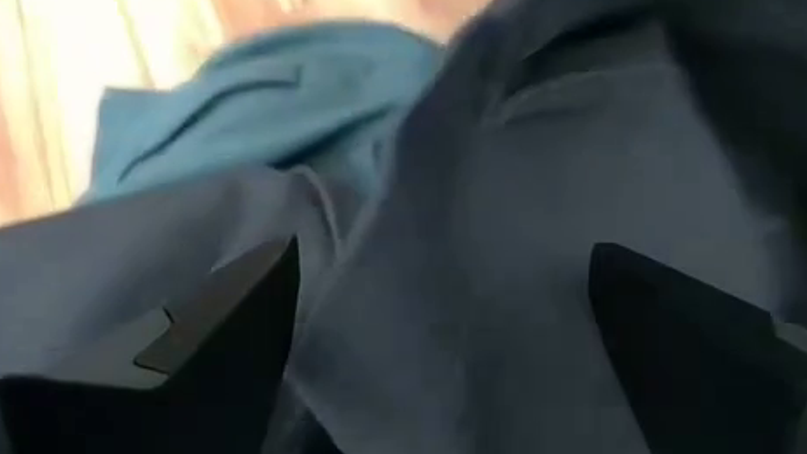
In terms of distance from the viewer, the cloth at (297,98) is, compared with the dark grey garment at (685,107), farther.
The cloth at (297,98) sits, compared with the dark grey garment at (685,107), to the left in the photo.
